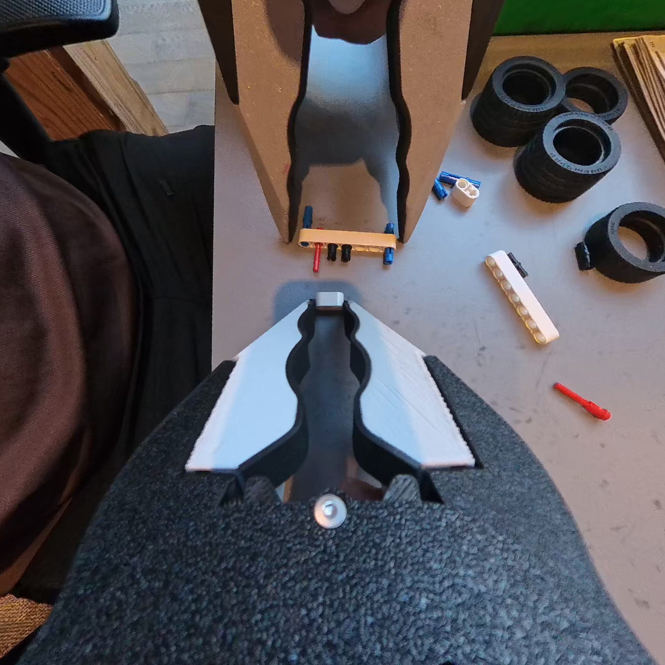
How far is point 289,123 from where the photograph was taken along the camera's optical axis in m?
0.118

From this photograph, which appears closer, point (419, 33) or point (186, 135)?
point (419, 33)

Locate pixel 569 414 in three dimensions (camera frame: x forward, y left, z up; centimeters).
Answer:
(14.1, -12.0, -4.1)

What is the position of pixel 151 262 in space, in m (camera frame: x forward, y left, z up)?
(0.271, 0.176, 0.068)

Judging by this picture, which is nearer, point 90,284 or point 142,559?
point 142,559

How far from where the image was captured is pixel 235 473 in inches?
2.44

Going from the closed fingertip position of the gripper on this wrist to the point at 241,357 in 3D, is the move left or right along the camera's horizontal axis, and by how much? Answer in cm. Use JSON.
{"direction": "left", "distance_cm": 3.1}

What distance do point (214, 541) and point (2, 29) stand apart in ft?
1.390

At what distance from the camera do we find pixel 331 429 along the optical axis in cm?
14.1

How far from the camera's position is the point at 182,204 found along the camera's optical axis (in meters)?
0.293

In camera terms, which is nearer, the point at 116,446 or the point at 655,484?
the point at 655,484

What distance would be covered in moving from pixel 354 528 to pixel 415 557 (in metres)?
0.011

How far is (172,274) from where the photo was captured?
0.901 ft

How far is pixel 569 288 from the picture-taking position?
0.513ft

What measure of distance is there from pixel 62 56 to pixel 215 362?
2.410ft

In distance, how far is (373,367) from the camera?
0.303 feet

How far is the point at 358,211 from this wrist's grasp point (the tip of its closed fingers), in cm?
6.4

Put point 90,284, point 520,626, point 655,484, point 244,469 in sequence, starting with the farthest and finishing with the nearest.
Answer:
point 90,284 → point 655,484 → point 244,469 → point 520,626

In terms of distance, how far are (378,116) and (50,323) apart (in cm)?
24.8

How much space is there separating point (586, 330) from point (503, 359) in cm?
4.9

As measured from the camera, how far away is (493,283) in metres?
0.158

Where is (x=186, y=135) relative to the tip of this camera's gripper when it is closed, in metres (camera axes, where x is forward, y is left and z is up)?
(0.165, 0.166, 0.211)

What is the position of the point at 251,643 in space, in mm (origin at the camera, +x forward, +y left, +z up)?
(38, 11, -42)

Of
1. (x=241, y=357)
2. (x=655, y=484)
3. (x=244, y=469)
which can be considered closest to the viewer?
(x=244, y=469)

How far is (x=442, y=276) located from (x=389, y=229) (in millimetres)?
41

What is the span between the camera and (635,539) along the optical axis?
0.421 feet

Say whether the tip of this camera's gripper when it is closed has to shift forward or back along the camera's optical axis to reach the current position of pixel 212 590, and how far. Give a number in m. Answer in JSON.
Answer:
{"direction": "back", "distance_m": 0.111}
